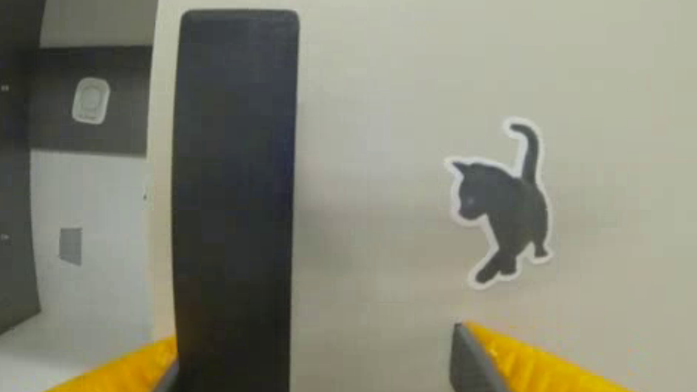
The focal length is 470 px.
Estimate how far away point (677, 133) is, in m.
0.140
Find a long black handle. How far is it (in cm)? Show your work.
Pixel: (237, 55)
Opposite edges: (173, 233), (292, 236)
Size in the image = √((292 − 173)² + (236 − 233)²) = 119 px
Real size ≈ 2.8 cm
Depth = focal length × real size / size in the image = 470 × 2.8 / 119 = 11.1 cm
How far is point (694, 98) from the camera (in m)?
0.140
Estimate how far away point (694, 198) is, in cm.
14.0
